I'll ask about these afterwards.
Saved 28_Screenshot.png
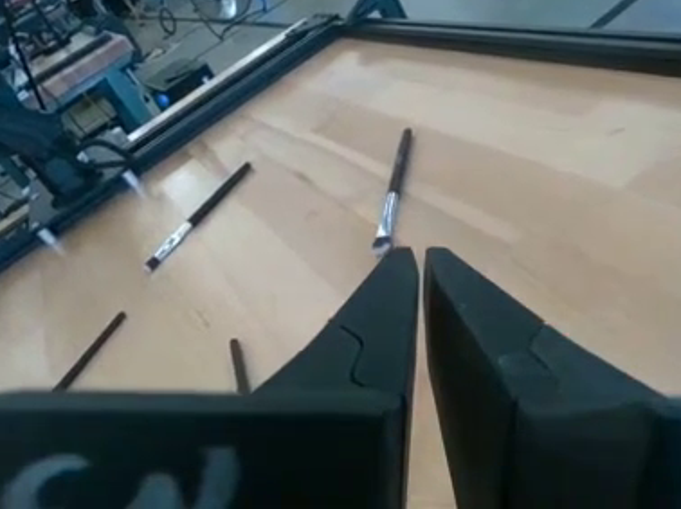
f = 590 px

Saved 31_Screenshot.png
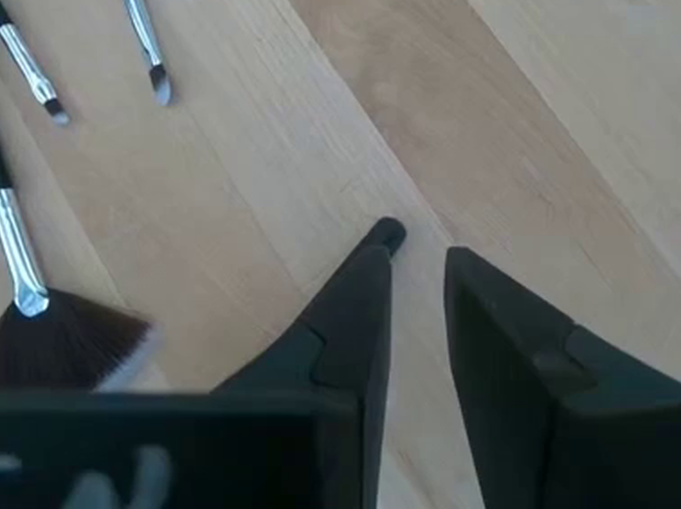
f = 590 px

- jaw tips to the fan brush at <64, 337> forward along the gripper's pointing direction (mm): 50
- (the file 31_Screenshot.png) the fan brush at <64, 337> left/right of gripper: left
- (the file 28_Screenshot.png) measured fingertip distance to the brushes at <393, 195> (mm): 290
